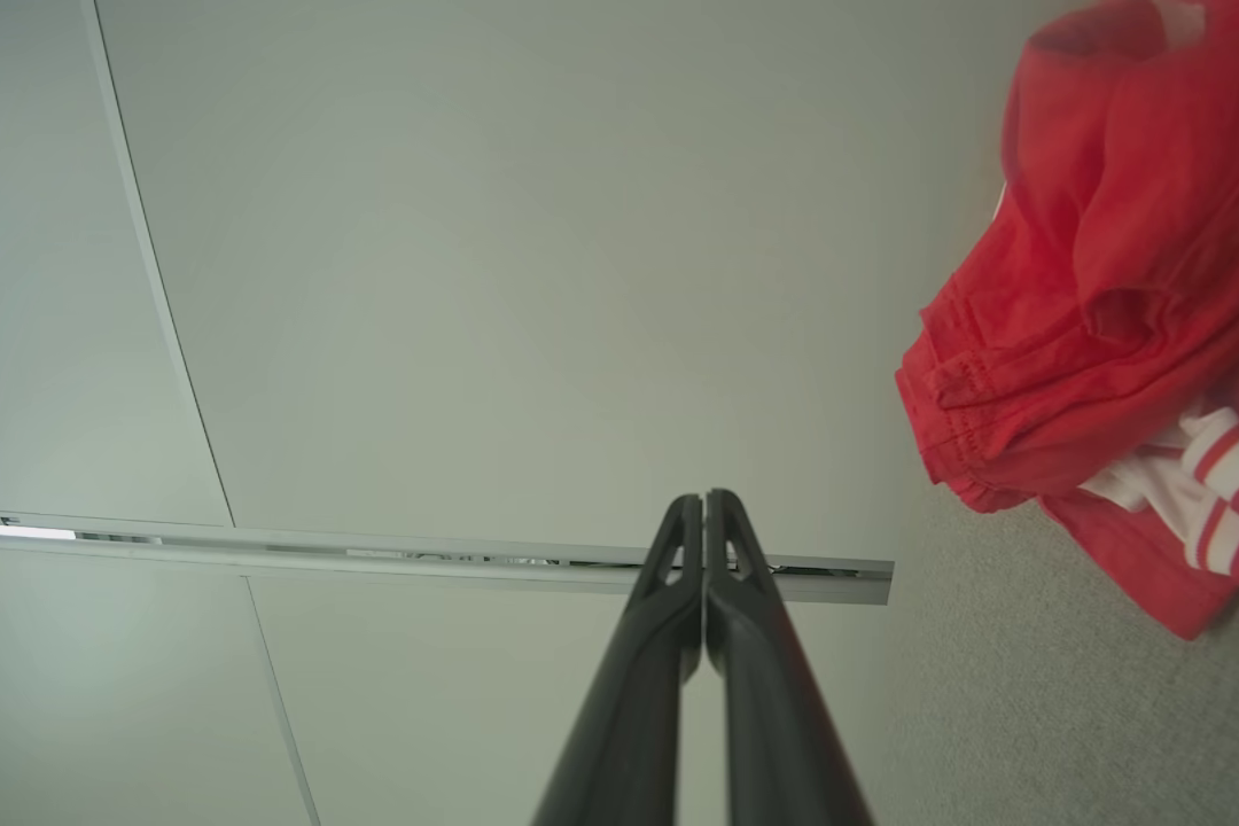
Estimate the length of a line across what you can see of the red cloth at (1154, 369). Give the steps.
Actual size ≈ 14.9 cm
Opposite edges: (1128, 592), (1194, 45)
Size in pixels = √((1194 - 1128)² + (592 - 45)²) = 551 px
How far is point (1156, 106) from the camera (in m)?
0.124
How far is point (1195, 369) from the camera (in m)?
0.133
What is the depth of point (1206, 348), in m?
0.132
